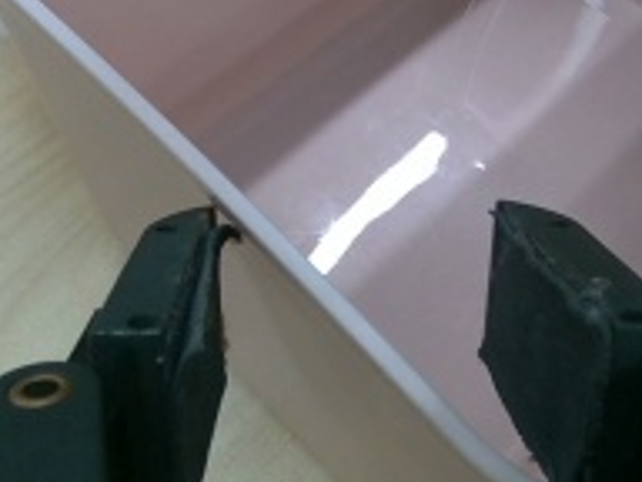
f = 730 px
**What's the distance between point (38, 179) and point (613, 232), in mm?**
189

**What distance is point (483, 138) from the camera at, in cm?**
24.9

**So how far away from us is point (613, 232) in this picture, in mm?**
237

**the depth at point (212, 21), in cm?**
21.5

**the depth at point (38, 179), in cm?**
23.8

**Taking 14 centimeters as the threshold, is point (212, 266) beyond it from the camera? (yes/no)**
no

